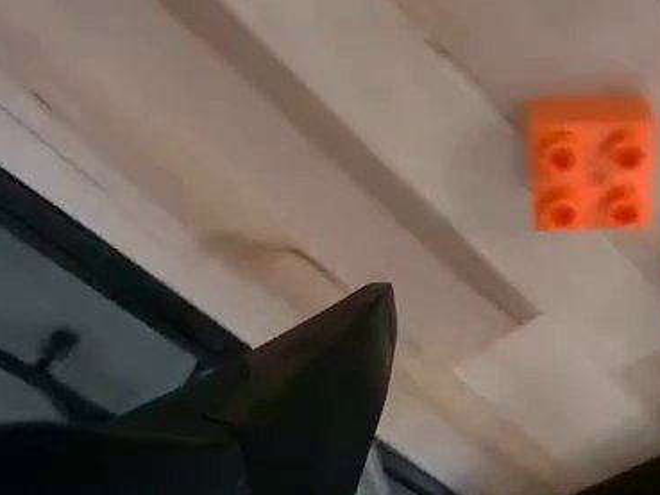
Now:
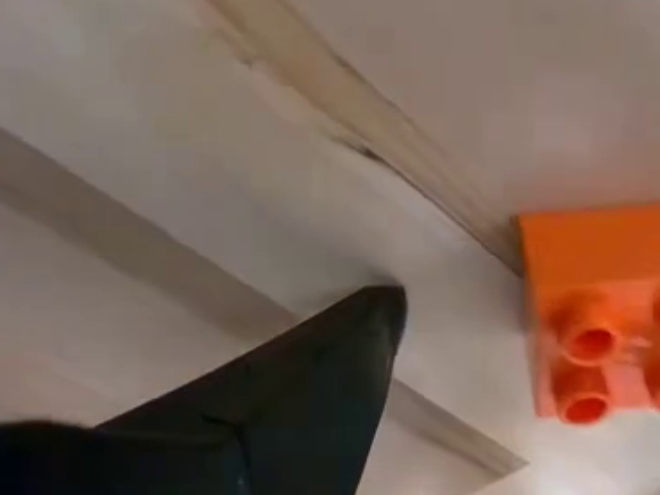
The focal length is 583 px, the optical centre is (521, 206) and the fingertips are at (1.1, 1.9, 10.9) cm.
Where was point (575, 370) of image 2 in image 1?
[553, 189]
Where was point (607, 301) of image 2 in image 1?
[573, 136]
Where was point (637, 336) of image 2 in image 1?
[593, 164]
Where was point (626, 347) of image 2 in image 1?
[586, 172]
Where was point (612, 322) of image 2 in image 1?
[575, 147]
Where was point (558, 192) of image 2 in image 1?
[551, 83]
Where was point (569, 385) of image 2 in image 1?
[549, 198]
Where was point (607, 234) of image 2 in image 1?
[579, 108]
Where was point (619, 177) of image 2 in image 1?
[590, 76]
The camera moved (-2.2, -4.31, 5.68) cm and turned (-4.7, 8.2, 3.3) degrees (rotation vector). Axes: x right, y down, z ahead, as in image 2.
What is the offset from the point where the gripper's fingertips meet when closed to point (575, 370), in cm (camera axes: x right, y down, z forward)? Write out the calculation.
Match in image 1: (553, 189)
Lens distortion: small
With the camera's turn undone = (553, 189) rotated by (4.7, -8.2, -3.3) degrees = (467, 141)
Disparity in y = 141 - 370 = -229 px
Pixels from centre = 141 - 206 = -65 px
Depth = (focal length * move down - pixels from centre * move ahead) / disparity = (583 * (-4.31) - (-65) * 5.68) / (-229) = (-2512.73 - (-369.2)) / (-229) = -2143.53 / (-229) = 9.4 cm
Right of the camera = (x - centre x) * depth / focal length = (575 - 521) * 9.4 / 583 = 0.9 cm
Down from the camera = (y - centre y) * depth / focal length = (370 - 206) * 9.4 / 583 = 2.6 cm
Offset = (right, down, depth) - fingertips = (0.9, 2.6, 9.4) - (1.1, 1.9, 10.9) = (-0.2, 0.7, -1.5) cm
If I closed now, would that point be between the fingertips? yes
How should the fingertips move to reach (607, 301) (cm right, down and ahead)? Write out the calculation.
Match in image 1: (573, 136)
Lens distortion: small
With the camera's turn undone = (573, 136) rotated by (4.7, -8.2, -3.3) degrees = (484, 87)
Disparity in y = 87 - 301 = -214 px
Pixels from centre = 87 - 206 = -119 px
Depth = (focal length * move down - pixels from centre * move ahead) / disparity = (583 * (-4.31) - (-119) * 5.68) / (-214) = (-2512.73 - (-675.92)) / (-214) = -1836.81 / (-214) = 8.6 cm
Right of the camera = (x - centre x) * depth / focal length = (607 - 521) * 8.6 / 583 = 1.3 cm
Down from the camera = (y - centre y) * depth / focal length = (301 - 206) * 8.6 / 583 = 1.4 cm
Offset = (right, down, depth) - fingertips = (1.3, 1.4, 8.6) - (1.1, 1.9, 10.9) = (0.2, -0.5, -2.3) cm
If I closed now, would that point be between the fingertips? maybe
